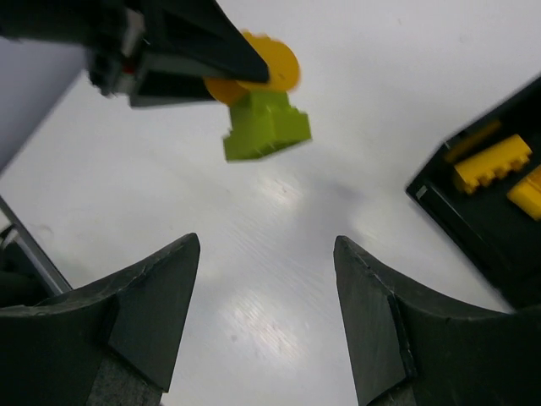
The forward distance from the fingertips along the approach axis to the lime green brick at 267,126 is 0.084 m.
